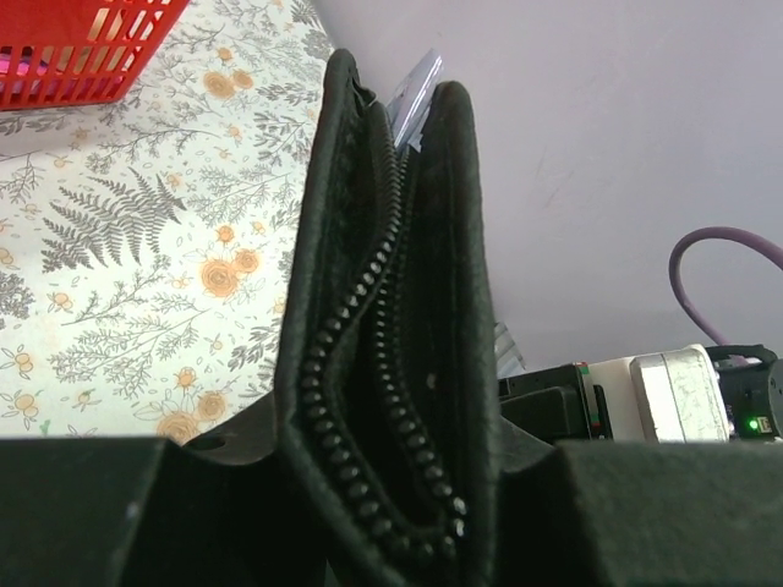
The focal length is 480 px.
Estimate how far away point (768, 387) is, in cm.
22.3
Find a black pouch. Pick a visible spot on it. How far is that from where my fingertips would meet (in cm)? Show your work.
Where the fingertips would meet: pixel (377, 356), depth ≈ 14.9 cm
Black pouch: pixel (387, 384), depth ≈ 6.9 cm
Ahead = object depth - fingertip depth = 6.9 - 14.9 = -8.0 cm
Right of the fingertips ≈ 0.2 cm
Down from the fingertips ≈ -0.5 cm
Straight-line distance = √(ahead² + right² + down²) = √((-8.0)² + 0.2² + (-0.5)²) = 8.0 cm
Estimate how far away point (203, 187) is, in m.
0.557
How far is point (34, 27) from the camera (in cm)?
35.8
